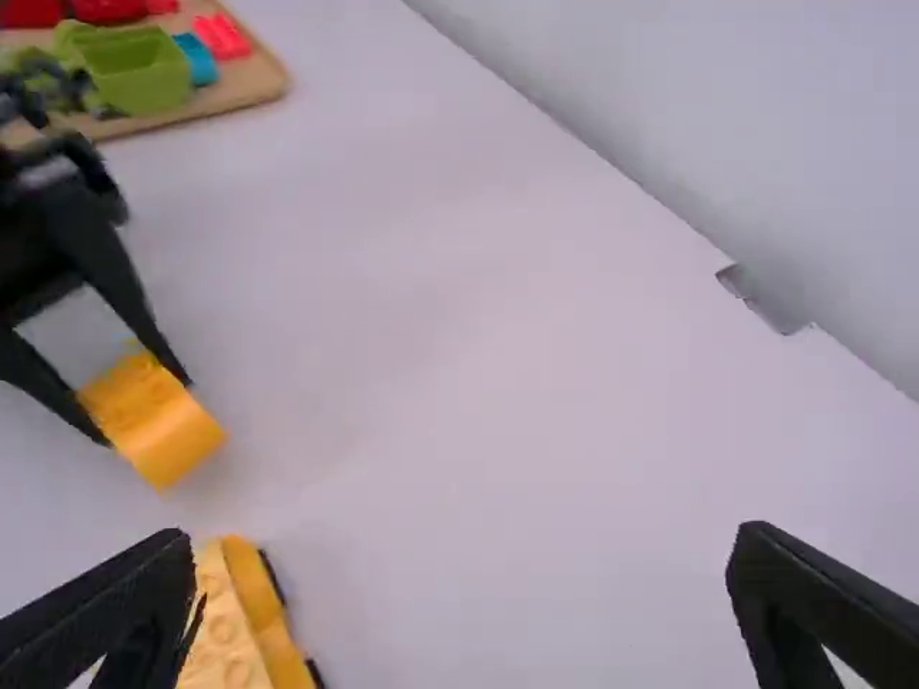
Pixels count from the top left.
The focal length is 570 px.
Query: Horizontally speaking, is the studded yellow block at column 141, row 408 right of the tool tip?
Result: No
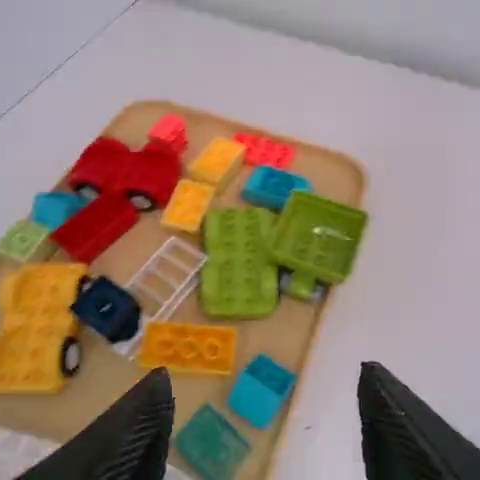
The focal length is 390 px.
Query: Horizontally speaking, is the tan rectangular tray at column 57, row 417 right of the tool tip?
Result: No
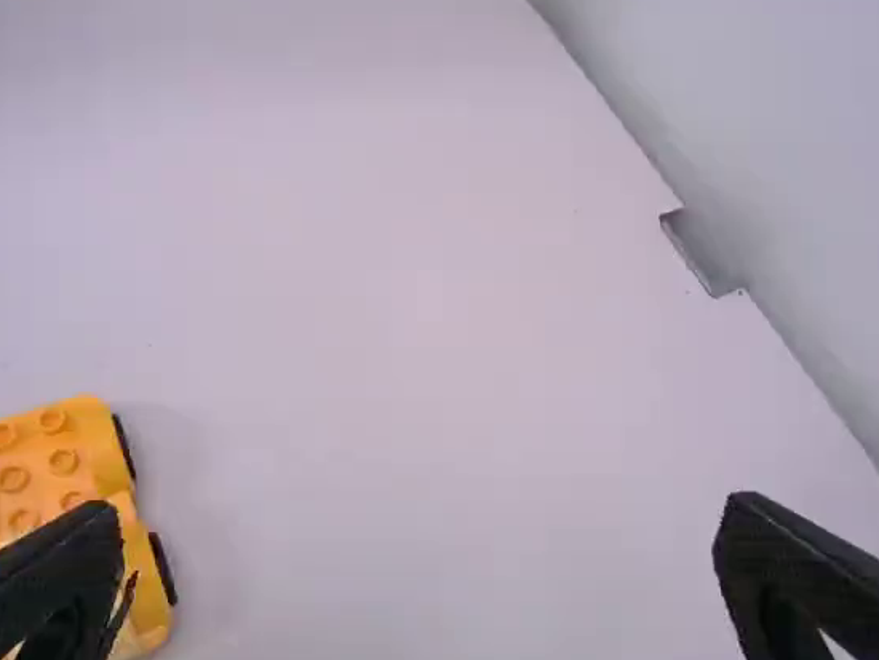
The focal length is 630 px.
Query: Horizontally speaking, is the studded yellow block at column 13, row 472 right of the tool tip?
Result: No
